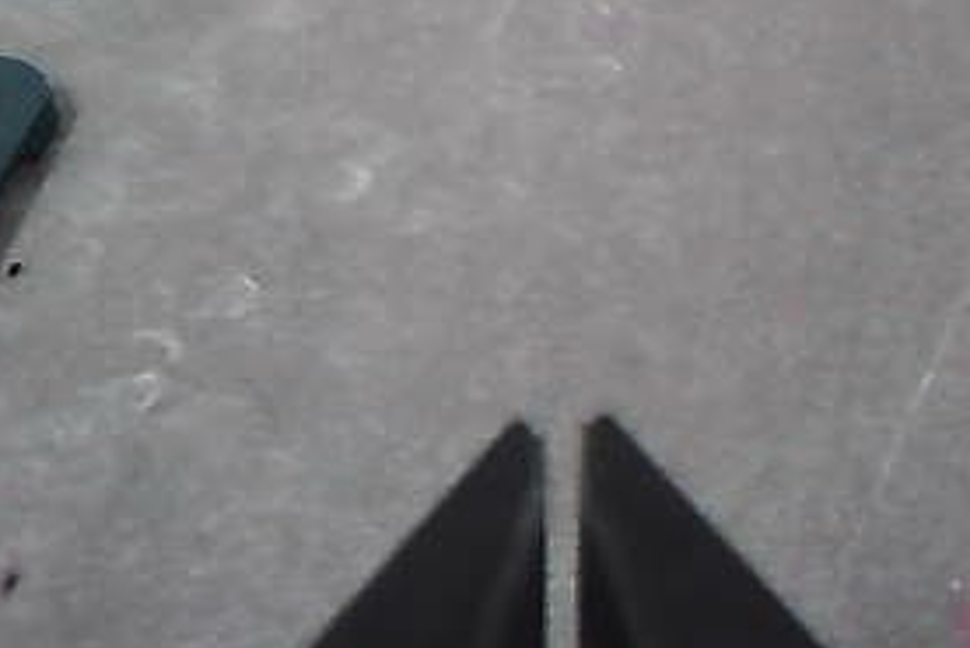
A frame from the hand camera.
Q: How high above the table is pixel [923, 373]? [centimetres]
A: about 0.0 centimeters
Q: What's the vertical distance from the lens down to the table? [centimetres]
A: about 20.9 centimeters
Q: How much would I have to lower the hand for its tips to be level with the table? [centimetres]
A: about 11.5 centimeters
